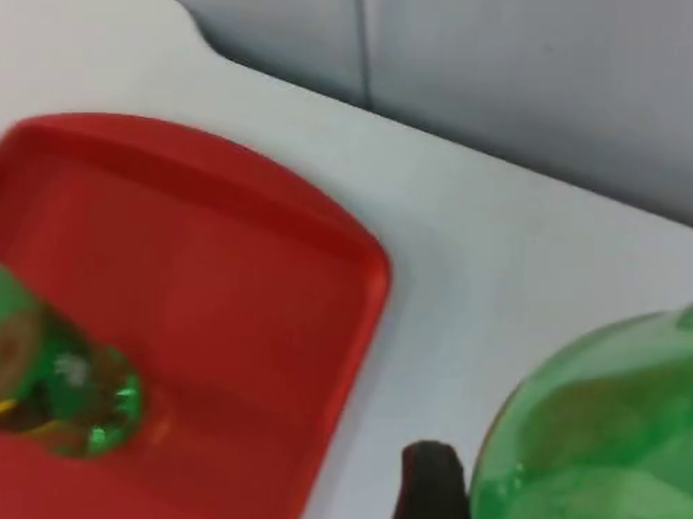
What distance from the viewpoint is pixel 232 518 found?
45.3cm

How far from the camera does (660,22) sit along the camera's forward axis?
389mm

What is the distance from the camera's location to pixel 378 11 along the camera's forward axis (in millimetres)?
478

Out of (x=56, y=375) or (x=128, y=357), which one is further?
(x=128, y=357)

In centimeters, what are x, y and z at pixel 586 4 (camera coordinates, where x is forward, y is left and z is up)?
(39.8, -11.2, 11.9)

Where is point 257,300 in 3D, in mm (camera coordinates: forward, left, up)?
(493, 52, -24)

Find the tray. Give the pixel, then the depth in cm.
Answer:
[199,274], 50.1 cm

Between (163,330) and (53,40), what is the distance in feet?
0.710

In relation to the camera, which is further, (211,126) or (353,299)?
(211,126)

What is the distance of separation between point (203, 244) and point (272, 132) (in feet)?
0.277

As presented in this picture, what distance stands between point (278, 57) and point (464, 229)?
183 millimetres

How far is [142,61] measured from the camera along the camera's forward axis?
1.811 feet

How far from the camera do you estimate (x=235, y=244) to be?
0.505 metres

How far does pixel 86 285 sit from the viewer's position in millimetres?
503

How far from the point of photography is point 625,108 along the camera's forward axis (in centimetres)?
46.8

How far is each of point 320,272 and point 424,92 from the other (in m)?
0.139

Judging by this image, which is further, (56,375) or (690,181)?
(690,181)

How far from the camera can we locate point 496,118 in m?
0.532
